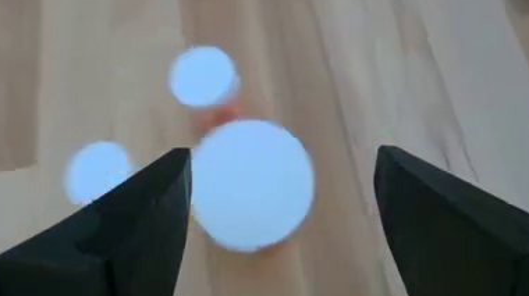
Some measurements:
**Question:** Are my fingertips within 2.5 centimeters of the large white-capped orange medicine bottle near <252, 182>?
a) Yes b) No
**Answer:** b

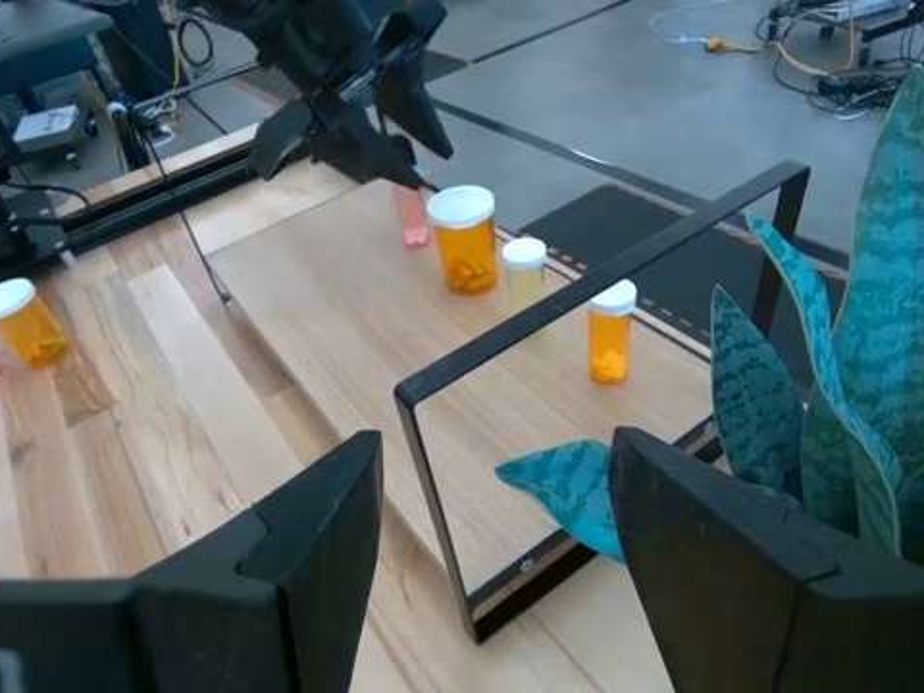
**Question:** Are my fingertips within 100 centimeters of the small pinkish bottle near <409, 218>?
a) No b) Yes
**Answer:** b

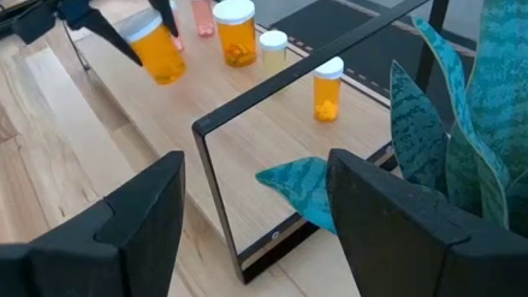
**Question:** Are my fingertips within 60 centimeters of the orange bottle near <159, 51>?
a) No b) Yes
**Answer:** b

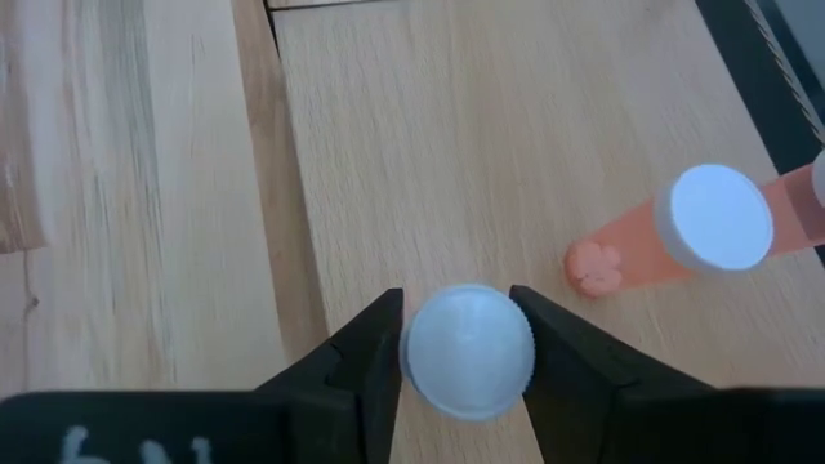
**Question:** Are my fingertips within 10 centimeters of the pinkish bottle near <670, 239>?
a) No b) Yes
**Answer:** b

